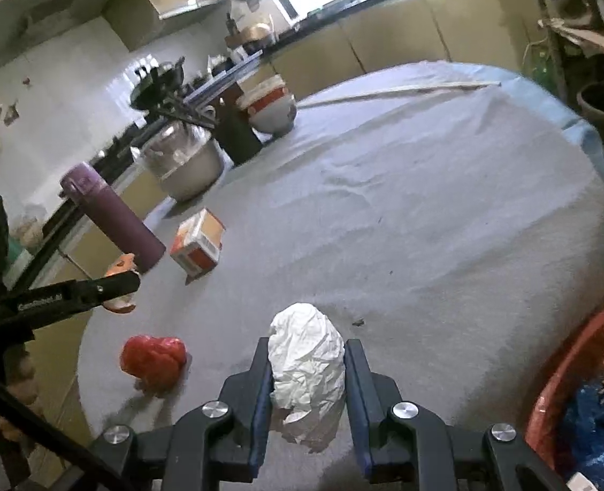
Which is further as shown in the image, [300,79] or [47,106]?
[300,79]

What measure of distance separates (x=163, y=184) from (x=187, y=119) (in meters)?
0.147

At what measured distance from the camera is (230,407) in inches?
2.99

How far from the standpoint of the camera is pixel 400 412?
0.072 meters

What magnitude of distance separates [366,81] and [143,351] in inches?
27.17

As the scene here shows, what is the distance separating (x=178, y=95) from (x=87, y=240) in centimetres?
88.7

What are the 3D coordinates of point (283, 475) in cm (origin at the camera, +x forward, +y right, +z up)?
(17.1, -1.2, -14.4)

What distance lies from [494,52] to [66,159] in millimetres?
1964

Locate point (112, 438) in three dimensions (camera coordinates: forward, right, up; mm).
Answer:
(59, -46, -45)

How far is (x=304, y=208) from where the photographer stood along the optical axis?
0.394 meters

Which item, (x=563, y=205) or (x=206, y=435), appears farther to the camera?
(x=563, y=205)

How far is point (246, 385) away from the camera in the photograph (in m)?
0.090

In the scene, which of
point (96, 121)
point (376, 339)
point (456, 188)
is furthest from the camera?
point (96, 121)

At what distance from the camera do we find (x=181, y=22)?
1592 mm

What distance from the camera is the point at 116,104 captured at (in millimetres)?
1368

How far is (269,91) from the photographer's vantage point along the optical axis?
614 millimetres

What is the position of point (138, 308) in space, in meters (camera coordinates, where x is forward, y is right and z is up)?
(0.450, -0.249, -0.093)

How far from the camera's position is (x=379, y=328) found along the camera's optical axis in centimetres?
21.8

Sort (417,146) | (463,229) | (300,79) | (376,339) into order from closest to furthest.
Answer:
(376,339)
(463,229)
(417,146)
(300,79)

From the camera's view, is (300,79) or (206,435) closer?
(206,435)

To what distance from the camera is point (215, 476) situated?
60 millimetres

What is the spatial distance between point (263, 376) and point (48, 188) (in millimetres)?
1441

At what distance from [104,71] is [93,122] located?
0.324m
